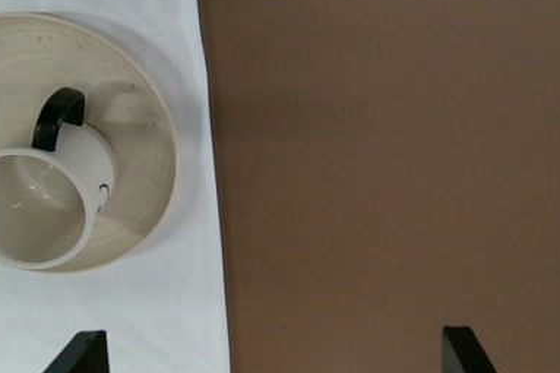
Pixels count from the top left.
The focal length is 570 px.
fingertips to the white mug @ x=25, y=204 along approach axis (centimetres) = 32.1
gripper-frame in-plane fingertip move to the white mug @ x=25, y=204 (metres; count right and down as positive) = [-0.235, 0.039]
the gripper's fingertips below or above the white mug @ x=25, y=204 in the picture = below
